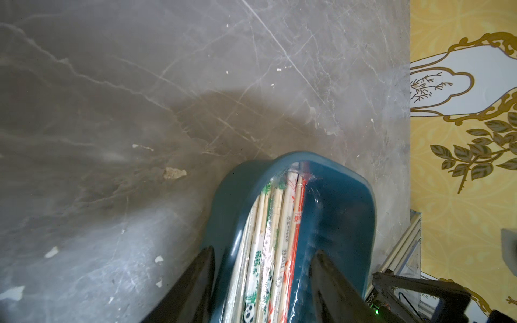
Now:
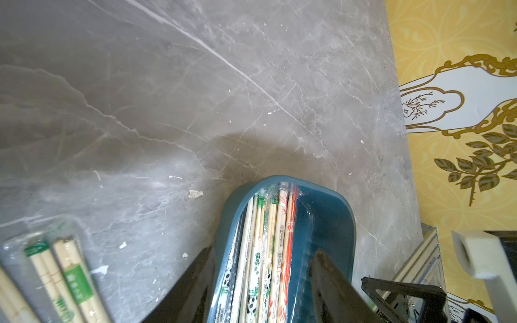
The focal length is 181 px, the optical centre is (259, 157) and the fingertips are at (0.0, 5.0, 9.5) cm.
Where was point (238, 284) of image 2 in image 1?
[233, 289]
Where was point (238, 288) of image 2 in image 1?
[233, 296]
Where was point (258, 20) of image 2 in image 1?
out of view
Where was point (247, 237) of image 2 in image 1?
[246, 231]
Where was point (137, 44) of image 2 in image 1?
out of view
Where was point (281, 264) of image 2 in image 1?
[285, 263]
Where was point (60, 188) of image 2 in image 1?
out of view
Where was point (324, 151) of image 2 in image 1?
[335, 127]
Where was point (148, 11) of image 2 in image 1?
out of view
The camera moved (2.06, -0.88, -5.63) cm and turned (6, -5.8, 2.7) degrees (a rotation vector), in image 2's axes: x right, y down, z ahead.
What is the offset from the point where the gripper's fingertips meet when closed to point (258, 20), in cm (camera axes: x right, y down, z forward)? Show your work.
Match in image 1: out of view, so can't triangulate
Depth ≈ 23.8 cm
Right of the camera ≈ -0.1 cm
Down from the camera ≈ -16.9 cm
Offset = (right, down, depth) - fingertips = (-0.1, -16.9, 23.8) - (0.0, 5.0, 9.5) = (-0.1, -21.9, 14.3) cm
If I closed now, would that point be between the fingertips? no
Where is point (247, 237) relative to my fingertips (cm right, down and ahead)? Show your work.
Match in image 1: (246, 231)
Lens distortion: small
Without the rotation = (246, 231) rotated by (-6, 5.8, -2.7) degrees = (268, 254)
Disparity in x = 268 - 247 = 21 px
Pixels from centre = 268 - 259 = 9 px
Depth = (focal length × move right - pixels from centre × move ahead) / disparity = (181 × 2.06 - 9 × (-5.63)) / 21 = (372.86 - (-50.67)) / 21 = 423.53 / 21 = 20.2 cm
Right of the camera ≈ -1.4 cm
Down from the camera ≈ 8.4 cm
Offset = (right, down, depth) - fingertips = (-1.4, 8.4, 20.2) - (0.0, 5.0, 9.5) = (-1.4, 3.4, 10.7) cm
If I closed now, would that point be between the fingertips? no
